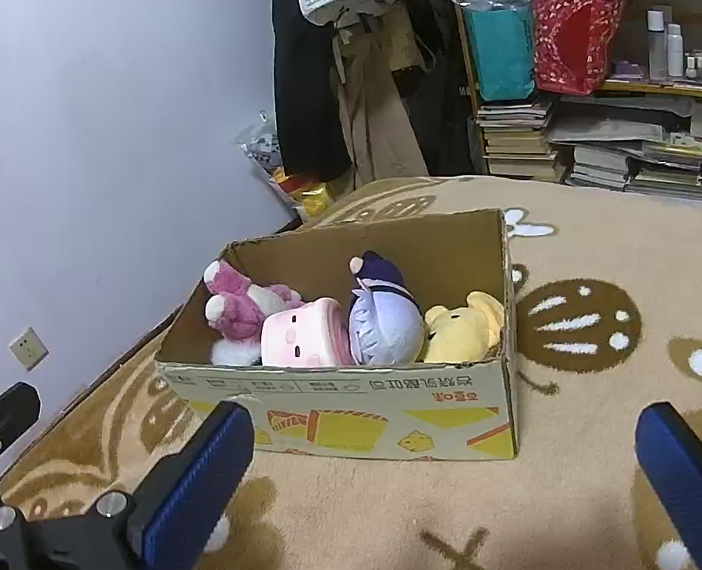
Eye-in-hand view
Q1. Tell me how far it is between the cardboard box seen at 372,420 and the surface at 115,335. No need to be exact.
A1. 1157 millimeters.

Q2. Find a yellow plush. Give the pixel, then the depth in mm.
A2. 464,335, 320 millimeters

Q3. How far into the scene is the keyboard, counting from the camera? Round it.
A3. Keyboard not visible.

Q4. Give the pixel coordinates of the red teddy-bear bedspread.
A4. Red teddy-bear bedspread not found.

